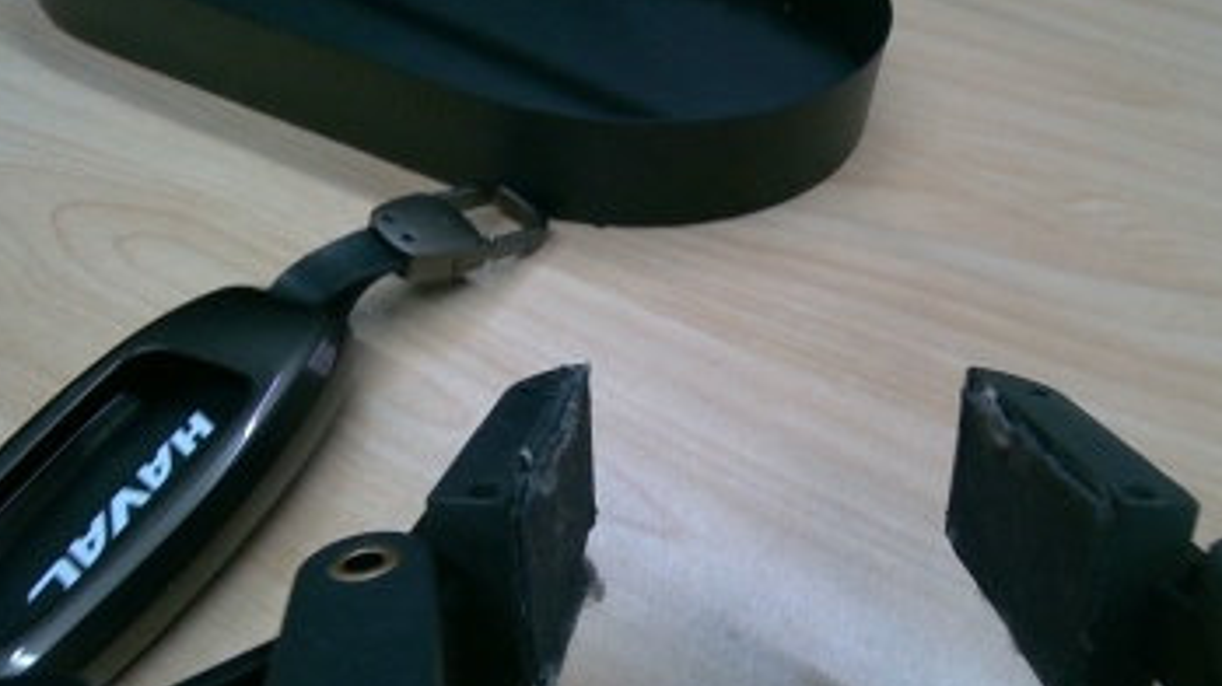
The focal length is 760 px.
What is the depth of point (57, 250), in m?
0.17
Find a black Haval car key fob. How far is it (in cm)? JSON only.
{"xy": [124, 495], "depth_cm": 12.0}
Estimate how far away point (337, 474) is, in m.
0.14
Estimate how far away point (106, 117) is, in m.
0.21
